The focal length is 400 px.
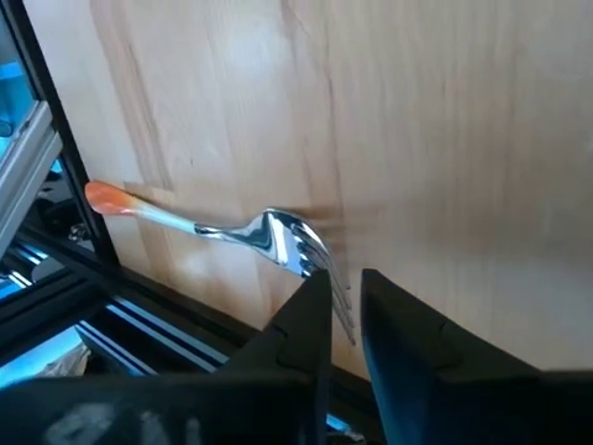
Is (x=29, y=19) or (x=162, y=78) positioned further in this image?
(x=29, y=19)

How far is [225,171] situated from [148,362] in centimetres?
15.5

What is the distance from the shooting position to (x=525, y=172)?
0.081m

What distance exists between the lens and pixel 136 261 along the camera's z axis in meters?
0.239

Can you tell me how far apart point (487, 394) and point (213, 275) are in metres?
0.151

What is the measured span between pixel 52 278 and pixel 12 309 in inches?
1.14

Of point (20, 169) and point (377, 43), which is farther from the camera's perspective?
point (20, 169)

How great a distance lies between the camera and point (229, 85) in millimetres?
127

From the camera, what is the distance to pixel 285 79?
0.112 metres

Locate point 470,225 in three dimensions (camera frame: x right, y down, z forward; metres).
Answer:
(0.041, 0.001, 0.093)

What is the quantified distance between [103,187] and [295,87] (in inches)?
5.84

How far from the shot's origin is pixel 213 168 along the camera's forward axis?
150mm

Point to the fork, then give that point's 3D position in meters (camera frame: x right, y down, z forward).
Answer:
(225, 231), at (-0.028, 0.004, 0.162)

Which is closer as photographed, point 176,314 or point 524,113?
point 524,113

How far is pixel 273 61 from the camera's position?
0.367ft

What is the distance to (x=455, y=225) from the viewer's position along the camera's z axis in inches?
3.78

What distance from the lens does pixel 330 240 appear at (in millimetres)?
127

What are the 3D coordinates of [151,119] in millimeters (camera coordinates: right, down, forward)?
(-59, -42, 164)
